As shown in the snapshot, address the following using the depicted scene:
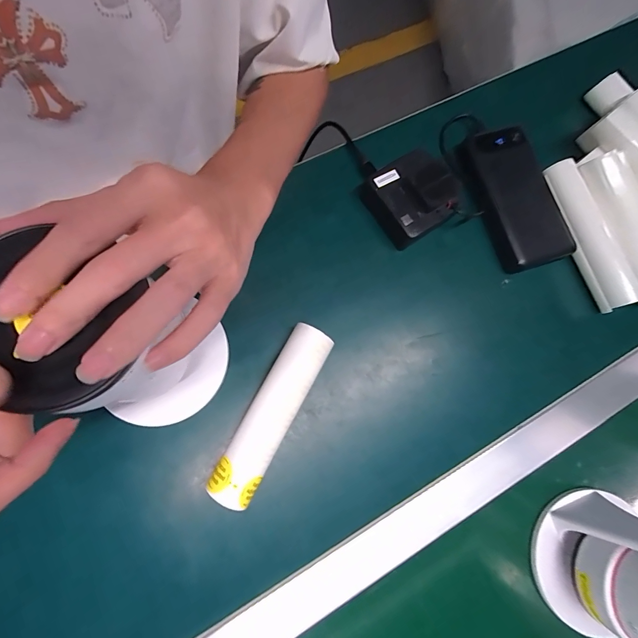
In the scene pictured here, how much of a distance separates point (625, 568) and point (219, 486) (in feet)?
1.00

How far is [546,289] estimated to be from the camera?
37.0 centimetres

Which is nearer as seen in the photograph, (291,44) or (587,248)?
(291,44)

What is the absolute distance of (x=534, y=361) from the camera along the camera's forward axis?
0.35 meters

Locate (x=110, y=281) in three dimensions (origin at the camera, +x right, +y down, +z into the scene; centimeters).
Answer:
(-9.1, -1.6, 14.5)

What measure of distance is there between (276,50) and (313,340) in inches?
9.20

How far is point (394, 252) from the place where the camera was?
362 millimetres

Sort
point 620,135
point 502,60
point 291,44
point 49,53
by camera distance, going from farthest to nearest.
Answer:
1. point 502,60
2. point 620,135
3. point 291,44
4. point 49,53

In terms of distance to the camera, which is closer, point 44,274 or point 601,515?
point 44,274

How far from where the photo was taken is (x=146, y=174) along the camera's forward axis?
15.3 cm

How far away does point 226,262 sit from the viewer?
0.593ft

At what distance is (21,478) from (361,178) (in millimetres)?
358

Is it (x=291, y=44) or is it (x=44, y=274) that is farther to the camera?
(x=291, y=44)

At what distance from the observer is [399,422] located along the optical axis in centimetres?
32.2

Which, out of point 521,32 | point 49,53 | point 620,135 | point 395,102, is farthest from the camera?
point 395,102

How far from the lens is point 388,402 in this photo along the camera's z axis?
12.90 inches

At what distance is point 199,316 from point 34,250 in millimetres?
71

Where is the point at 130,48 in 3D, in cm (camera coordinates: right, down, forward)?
(-11.2, -15.9, 19.8)

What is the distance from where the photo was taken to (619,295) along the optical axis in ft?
1.06

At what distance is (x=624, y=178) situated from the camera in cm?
34.3

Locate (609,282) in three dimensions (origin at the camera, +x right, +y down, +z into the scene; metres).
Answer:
(0.276, -0.035, 0.341)

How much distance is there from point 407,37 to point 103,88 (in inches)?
62.77

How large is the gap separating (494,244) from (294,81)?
25.0 centimetres
